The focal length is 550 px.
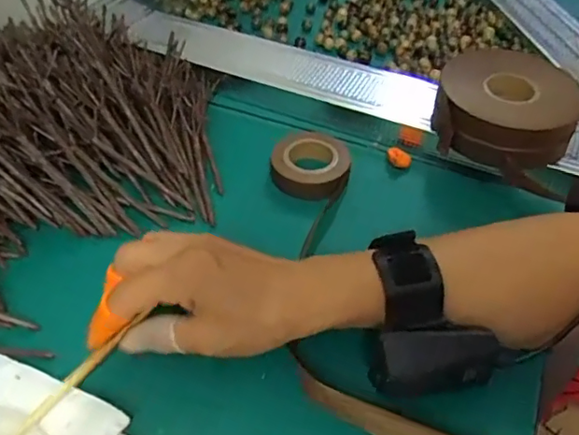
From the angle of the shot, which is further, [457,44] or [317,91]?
[457,44]

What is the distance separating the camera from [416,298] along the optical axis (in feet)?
1.04

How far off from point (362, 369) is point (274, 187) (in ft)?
0.59

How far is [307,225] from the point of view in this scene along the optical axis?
440 mm

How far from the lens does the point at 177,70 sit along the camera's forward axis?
0.50 metres

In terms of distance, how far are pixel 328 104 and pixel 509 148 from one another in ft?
0.53

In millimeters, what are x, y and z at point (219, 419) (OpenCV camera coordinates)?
(-40, 116, 317)

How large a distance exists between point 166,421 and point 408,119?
305 mm

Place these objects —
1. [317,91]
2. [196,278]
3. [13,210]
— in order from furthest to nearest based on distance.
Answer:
[317,91] > [13,210] > [196,278]

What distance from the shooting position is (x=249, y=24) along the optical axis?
24.67 inches

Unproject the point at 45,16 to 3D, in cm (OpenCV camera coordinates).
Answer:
(-20.2, -16.7, 46.1)

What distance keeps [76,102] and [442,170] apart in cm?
30.2

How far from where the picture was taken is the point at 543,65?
46.0cm

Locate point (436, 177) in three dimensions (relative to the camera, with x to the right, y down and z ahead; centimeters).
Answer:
(12.3, -3.4, 46.1)

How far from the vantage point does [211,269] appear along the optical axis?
30.3 cm

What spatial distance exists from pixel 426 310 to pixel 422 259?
2.9 centimetres

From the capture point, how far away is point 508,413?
30.3 centimetres

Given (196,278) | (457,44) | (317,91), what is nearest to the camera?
(196,278)

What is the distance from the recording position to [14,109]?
0.40 m

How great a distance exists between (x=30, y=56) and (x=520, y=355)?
408 mm

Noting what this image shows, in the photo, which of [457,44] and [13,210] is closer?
[13,210]

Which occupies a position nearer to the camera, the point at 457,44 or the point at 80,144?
the point at 80,144

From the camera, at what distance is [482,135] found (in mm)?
417
